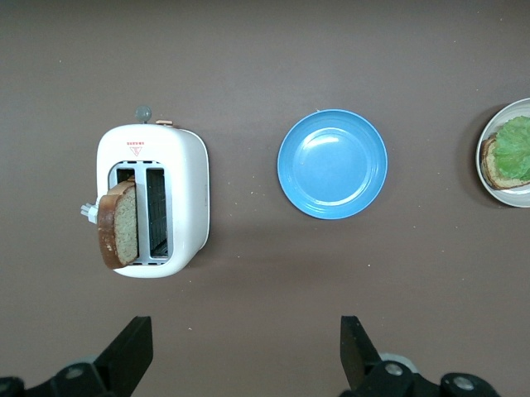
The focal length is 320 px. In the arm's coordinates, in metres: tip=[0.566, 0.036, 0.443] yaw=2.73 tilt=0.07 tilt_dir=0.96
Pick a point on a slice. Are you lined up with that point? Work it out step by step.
Slice: at (117, 212)
Going straight down, the gripper lands at: (266, 196)
Error right in the image ≈ -0.177 m
Error up in the image ≈ 0.015 m (as if seen from straight overhead; perspective puts the point's pixel below the landing spot)
Image right, in the arm's axes = (cos(yaw), sin(yaw)) = (cos(2.73), sin(2.73)) = (-0.916, 0.400)
Image up, in the arm's axes = (-sin(yaw), cos(yaw)) = (-0.400, -0.916)
Move = error right × image right + error up × image up = -0.177 × (-0.916, 0.400) + 0.015 × (-0.400, -0.916) = (0.156, -0.085) m
New position = tip + move = (0.566, 0.036) + (0.156, -0.085) = (0.722, -0.049) m
Length of the move = √(0.156² + (-0.085)²) = 0.178 m
Lined up (within 0.02 m)? 0.178 ≥ 0.02, so no
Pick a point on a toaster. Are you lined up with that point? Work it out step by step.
Toaster: at (164, 156)
Going straight down, the gripper lands at: (266, 196)
Error right in the image ≈ -0.135 m
Error up in the image ≈ 0.082 m
Image right, in the arm's axes = (cos(yaw), sin(yaw)) = (cos(2.73), sin(2.73)) = (-0.916, 0.400)
Image up, in the arm's axes = (-sin(yaw), cos(yaw)) = (-0.400, -0.916)
Move = error right × image right + error up × image up = -0.135 × (-0.916, 0.400) + 0.082 × (-0.400, -0.916) = (0.091, -0.129) m
New position = tip + move = (0.566, 0.036) + (0.091, -0.129) = (0.657, -0.093) m
Length of the move = √(0.091² + (-0.129)²) = 0.158 m
Lined up (within 0.02 m)? 0.158 ≥ 0.02, so no
